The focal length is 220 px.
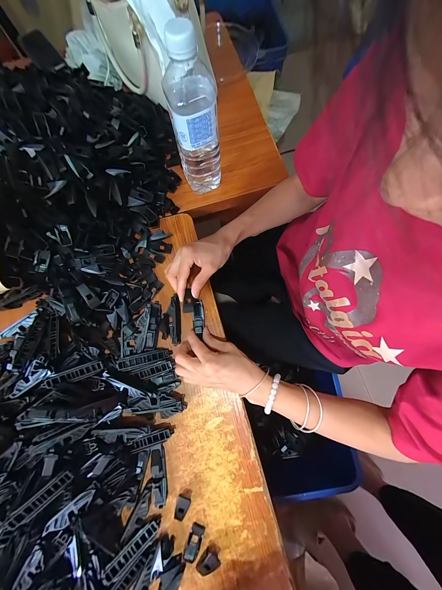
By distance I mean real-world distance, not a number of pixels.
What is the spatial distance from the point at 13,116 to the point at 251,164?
1.259ft

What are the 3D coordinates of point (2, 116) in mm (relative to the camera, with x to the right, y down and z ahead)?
(-322, -263, 325)

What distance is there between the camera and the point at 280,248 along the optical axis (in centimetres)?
47.0

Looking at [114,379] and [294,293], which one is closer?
[114,379]

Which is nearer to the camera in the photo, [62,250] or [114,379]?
[114,379]

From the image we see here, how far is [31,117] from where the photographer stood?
32.8 centimetres

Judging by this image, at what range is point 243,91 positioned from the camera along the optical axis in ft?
1.51

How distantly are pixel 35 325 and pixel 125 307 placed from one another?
0.15 meters

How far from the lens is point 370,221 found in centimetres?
23.0

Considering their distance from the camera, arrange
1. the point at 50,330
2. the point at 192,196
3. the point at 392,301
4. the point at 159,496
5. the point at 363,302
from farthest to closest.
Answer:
the point at 192,196 > the point at 50,330 > the point at 159,496 > the point at 363,302 > the point at 392,301

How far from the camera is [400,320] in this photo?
0.23m

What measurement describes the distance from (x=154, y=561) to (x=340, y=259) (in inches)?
17.85

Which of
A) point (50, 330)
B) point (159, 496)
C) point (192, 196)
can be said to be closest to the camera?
point (159, 496)

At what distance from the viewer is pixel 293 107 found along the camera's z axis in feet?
2.53

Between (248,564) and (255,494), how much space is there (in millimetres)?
81

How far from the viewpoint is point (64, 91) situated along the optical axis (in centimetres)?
35.7

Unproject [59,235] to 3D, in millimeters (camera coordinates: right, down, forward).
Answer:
(-261, -95, 355)

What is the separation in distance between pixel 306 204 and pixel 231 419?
37.9cm

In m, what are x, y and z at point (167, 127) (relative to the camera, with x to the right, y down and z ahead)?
(-0.104, -0.325, 0.429)

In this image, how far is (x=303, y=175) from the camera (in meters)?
0.35

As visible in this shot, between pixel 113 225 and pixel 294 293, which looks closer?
pixel 113 225

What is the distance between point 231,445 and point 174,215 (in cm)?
39.4

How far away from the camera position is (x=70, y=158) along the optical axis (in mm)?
340
